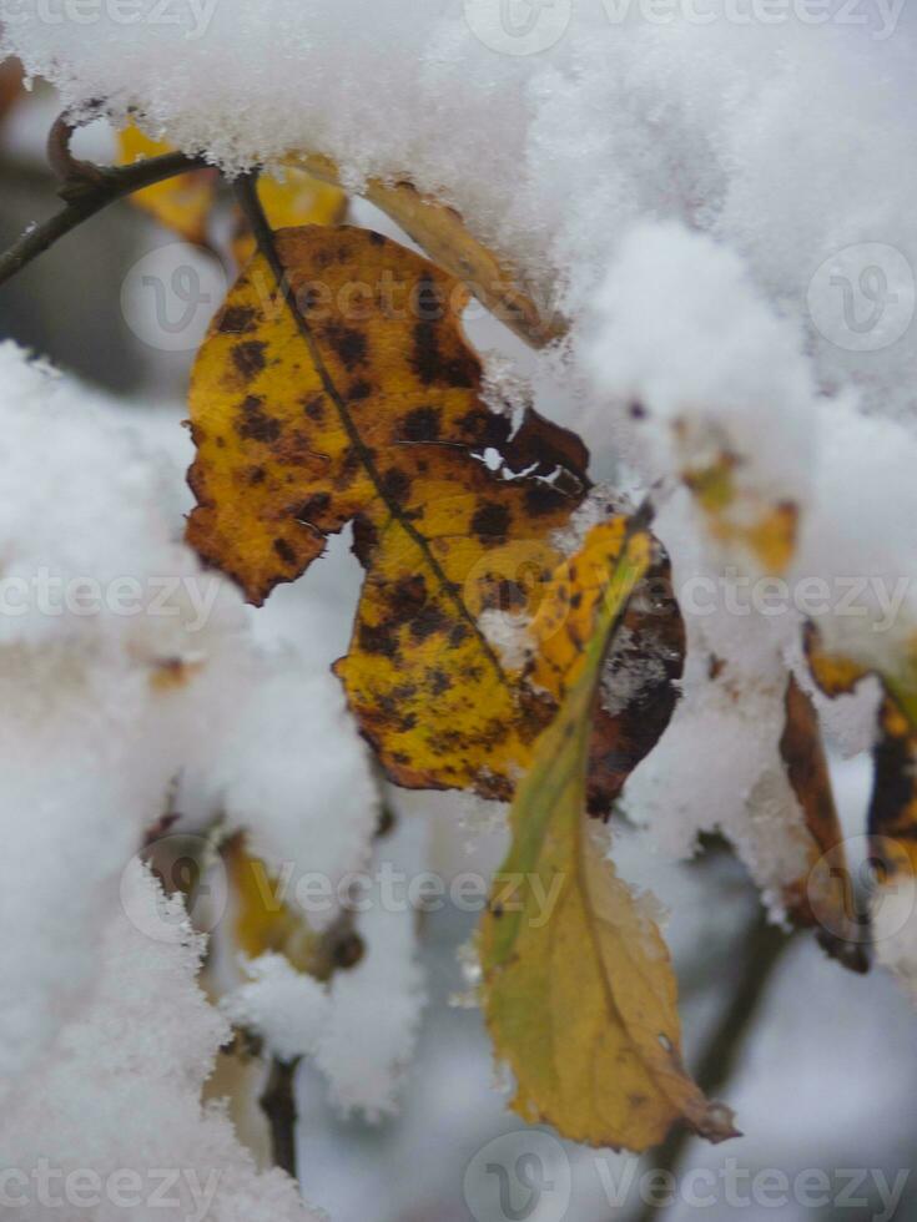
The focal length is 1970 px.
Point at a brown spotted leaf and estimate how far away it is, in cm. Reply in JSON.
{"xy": [403, 486], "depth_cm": 20.3}
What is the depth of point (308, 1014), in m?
0.27
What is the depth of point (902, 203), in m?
0.19
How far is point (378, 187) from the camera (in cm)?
19.8
